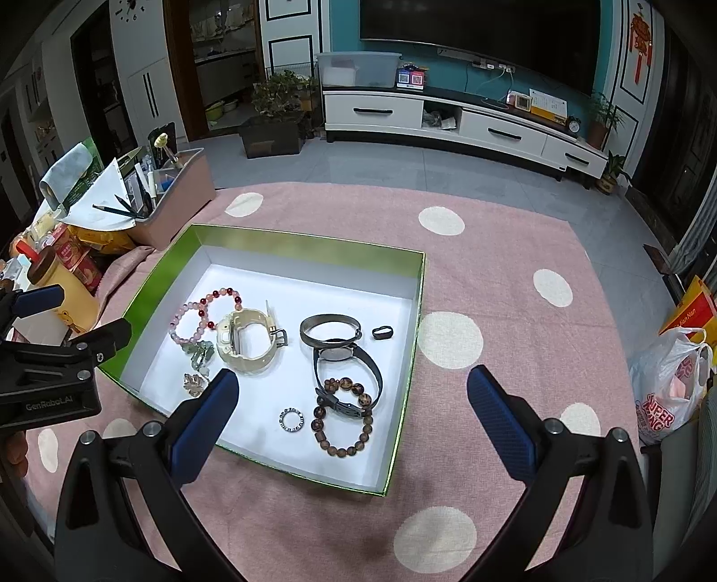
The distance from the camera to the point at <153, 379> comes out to 0.24 m.
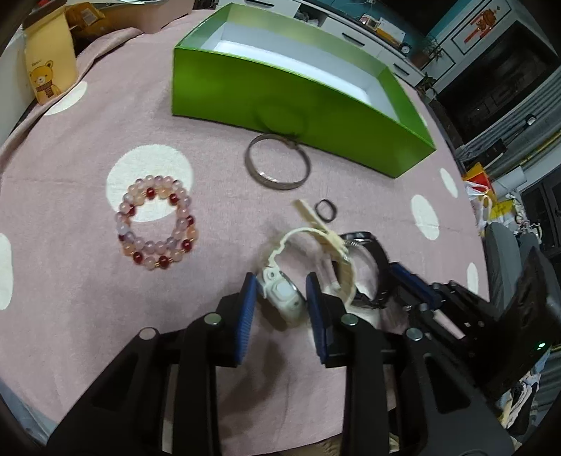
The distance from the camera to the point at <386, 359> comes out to 0.06 m.
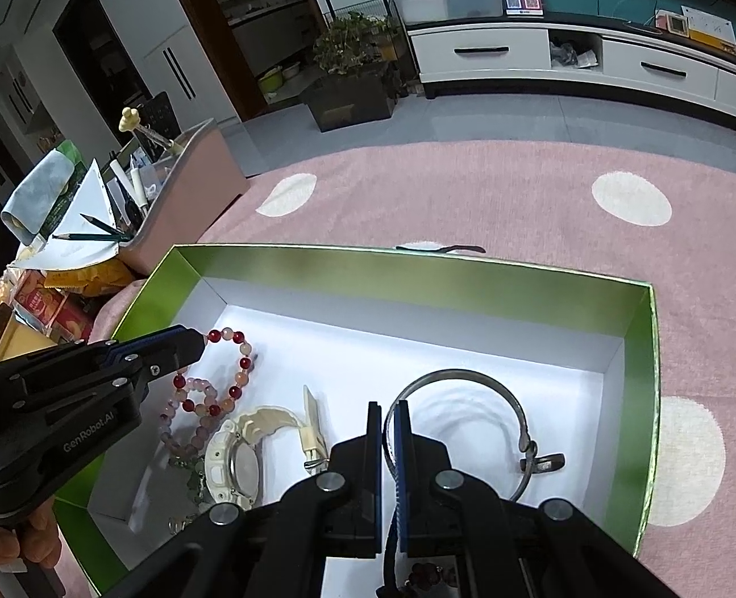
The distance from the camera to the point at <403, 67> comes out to 1.48 m.
